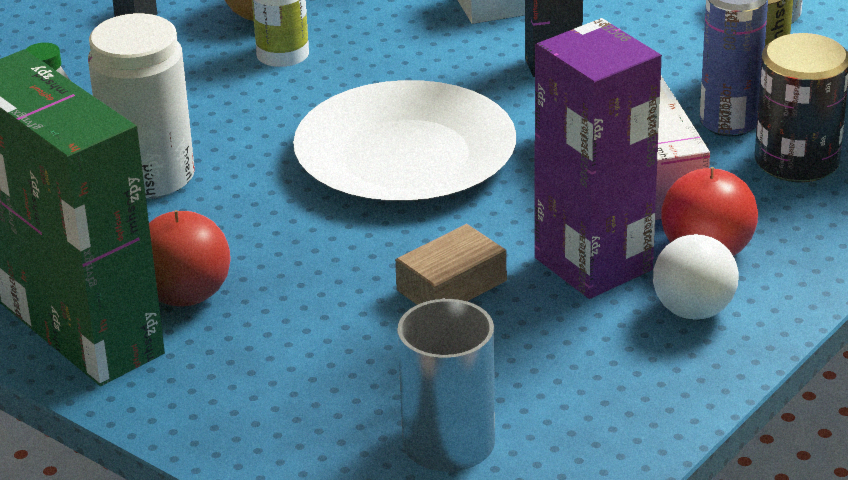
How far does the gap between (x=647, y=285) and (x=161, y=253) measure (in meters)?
0.391

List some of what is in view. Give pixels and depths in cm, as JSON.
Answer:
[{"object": "block", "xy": [452, 267], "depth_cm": 171.6}, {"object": "ball", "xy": [695, 277], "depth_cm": 166.4}]

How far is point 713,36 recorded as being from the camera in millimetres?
1872

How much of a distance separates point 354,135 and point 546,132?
28.8cm

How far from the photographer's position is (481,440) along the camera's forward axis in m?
1.563

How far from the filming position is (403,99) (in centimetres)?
196.7

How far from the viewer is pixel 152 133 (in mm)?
1823

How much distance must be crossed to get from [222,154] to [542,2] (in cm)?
32.4

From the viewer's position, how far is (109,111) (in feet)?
5.194

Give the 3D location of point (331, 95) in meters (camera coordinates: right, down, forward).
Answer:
(-0.086, -0.134, 2.000)

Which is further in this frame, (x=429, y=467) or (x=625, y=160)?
(x=625, y=160)

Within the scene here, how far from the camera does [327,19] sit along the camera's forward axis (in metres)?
2.117

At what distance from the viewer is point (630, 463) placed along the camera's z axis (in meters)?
1.569

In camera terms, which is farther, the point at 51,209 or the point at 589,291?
the point at 589,291

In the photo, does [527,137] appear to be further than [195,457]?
Yes

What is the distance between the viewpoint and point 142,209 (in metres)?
1.607

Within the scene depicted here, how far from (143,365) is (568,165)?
36.6 cm

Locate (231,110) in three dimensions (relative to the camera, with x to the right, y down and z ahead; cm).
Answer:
(-17.7, -11.9, 198.3)
